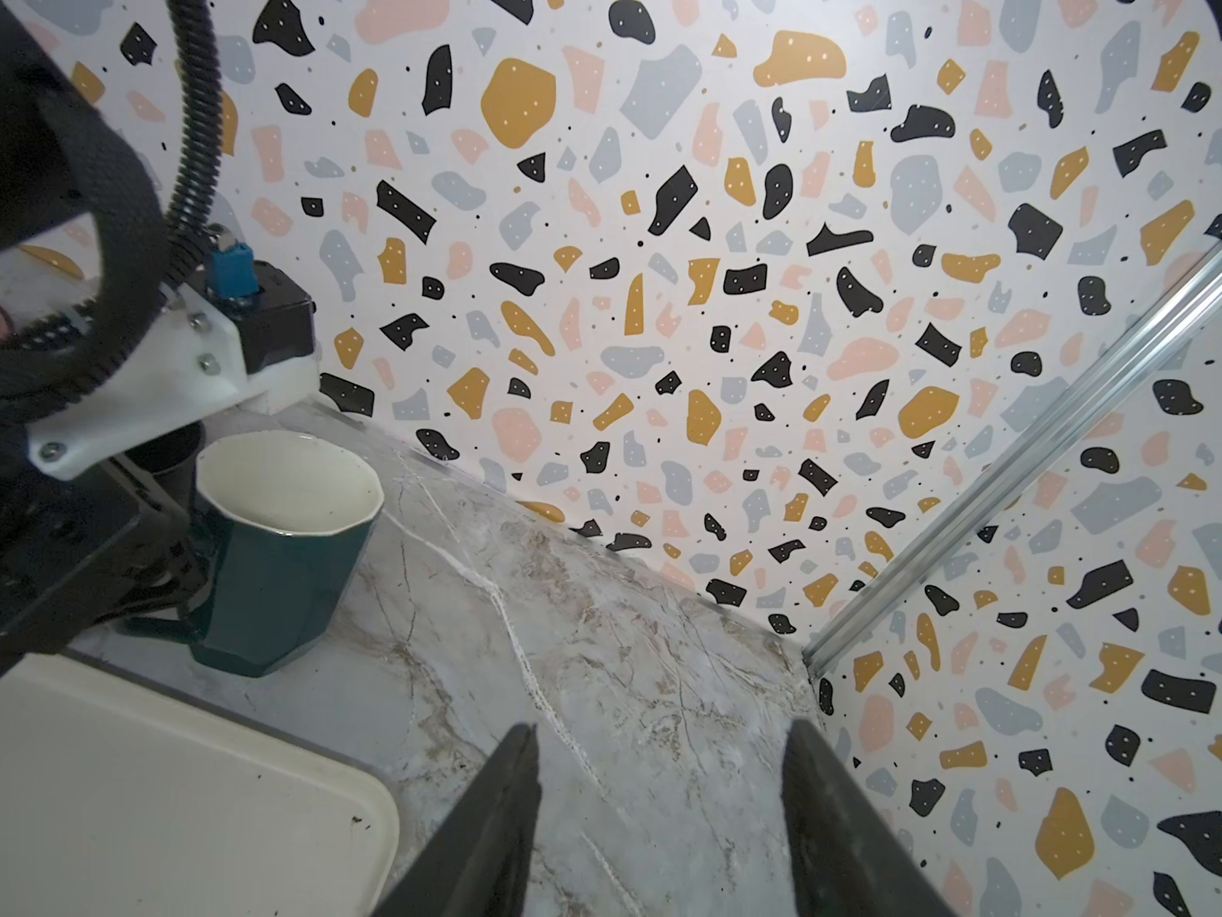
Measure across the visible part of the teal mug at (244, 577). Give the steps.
Real span ~ 14.0 cm
Opposite edges: (204, 664), (310, 436)
Span in pixels = sqrt((310 - 204)**2 + (664 - 436)**2) = 251 px
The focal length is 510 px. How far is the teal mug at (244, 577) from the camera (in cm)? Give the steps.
Depth = focal length * real span / span in pixels = 510 * 14.0 / 251 = 28.4 cm
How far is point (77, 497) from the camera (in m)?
0.158
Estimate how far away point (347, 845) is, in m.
0.283
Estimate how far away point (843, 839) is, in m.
0.066
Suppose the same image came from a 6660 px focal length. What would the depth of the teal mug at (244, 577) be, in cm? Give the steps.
Depth = focal length * real span / span in pixels = 6660 * 14.0 / 251 = 371.5 cm
